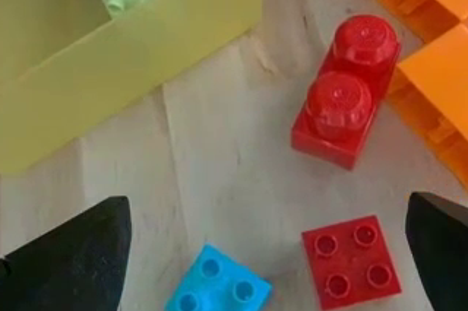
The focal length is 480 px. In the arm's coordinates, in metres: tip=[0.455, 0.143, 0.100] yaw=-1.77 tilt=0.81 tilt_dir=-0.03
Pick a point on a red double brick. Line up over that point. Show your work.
Red double brick: pixel (342, 92)
Spot straight below the gripper: (303, 286)
Offset right in the picture ≈ 0.022 m
Offset up in the picture ≈ 0.071 m
Picture right, in the arm's axes = (cos(yaw), sin(yaw)) = (cos(-1.77), sin(-1.77)) = (-0.198, -0.980)
Picture up, in the arm's axes = (-sin(yaw), cos(yaw)) = (0.980, -0.198)
Move = offset right · picture right + offset up · picture up = 0.022 · (-0.198, -0.980) + 0.071 · (0.980, -0.198) = (0.065, -0.036) m
New position = tip + move = (0.455, 0.143) + (0.065, -0.036) = (0.520, 0.107) m
Distance to move = √(0.065² + (-0.036)²) = 0.074 m
Lined up already (within 0.02 m)? 0.074 ≥ 0.02, so no
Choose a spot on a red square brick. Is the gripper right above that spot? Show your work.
Red square brick: pixel (351, 263)
Spot straight below the gripper: (303, 286)
Offset right in the picture ≈ 0.020 m
Offset up in the picture ≈ 0.005 m
Picture right, in the arm's axes = (cos(yaw), sin(yaw)) = (cos(-1.77), sin(-1.77)) = (-0.198, -0.980)
Picture up, in the arm's axes = (-sin(yaw), cos(yaw)) = (0.980, -0.198)
Move = offset right · picture right + offset up · picture up = 0.020 · (-0.198, -0.980) + 0.005 · (0.980, -0.198) = (0.001, -0.021) m
New position = tip + move = (0.455, 0.143) + (0.001, -0.021) = (0.456, 0.122) m
Distance to move = √(0.001² + (-0.021)²) = 0.021 m
Lined up (within 0.02 m)? 0.021 ≥ 0.02, so no
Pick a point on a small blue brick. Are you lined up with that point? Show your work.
Small blue brick: pixel (218, 300)
Spot straight below the gripper: (303, 286)
Offset right in the picture ≈ -0.031 m
Offset up in the picture ≈ -0.007 m
Picture right, in the arm's axes = (cos(yaw), sin(yaw)) = (cos(-1.77), sin(-1.77)) = (-0.198, -0.980)
Picture up, in the arm's axes = (-sin(yaw), cos(yaw)) = (0.980, -0.198)
Move = offset right · picture right + offset up · picture up = -0.031 · (-0.198, -0.980) + (-0.007) · (0.980, -0.198) = (-0.001, 0.032) m
New position = tip + move = (0.455, 0.143) + (-0.001, 0.032) = (0.454, 0.175) m
Distance to move = √((-0.001)² + 0.032²) = 0.032 m
Lined up (within 0.02 m)? 0.032 ≥ 0.02, so no
